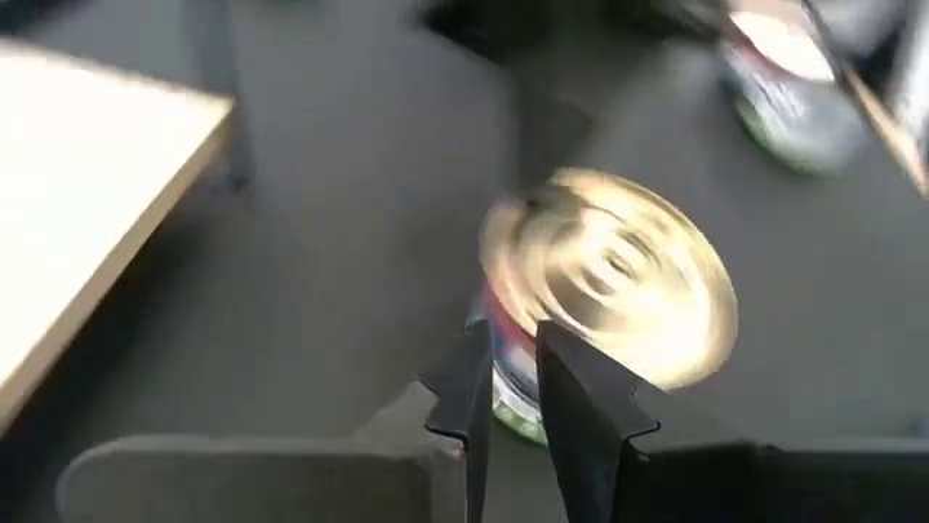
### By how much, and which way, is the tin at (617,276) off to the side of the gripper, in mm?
My estimate is 41mm to the right.

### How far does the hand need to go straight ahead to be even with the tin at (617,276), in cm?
It's 5.4cm.

